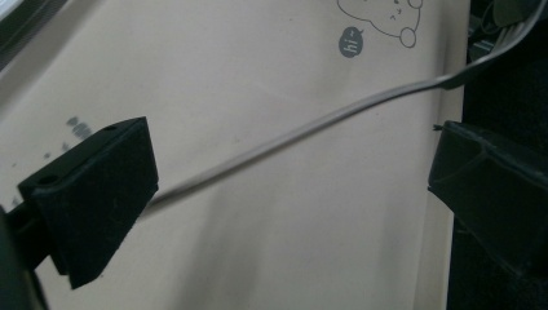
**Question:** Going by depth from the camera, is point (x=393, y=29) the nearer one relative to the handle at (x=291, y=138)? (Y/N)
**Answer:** N.

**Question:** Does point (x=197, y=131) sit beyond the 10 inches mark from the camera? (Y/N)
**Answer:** N.

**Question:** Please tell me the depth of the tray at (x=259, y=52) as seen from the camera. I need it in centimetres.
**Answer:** 19.8 centimetres.

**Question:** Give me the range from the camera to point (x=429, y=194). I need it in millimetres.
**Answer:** 176 millimetres.

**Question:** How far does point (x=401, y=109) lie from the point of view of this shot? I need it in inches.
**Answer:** 7.8 inches.

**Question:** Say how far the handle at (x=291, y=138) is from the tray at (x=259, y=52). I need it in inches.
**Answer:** 2.7 inches.

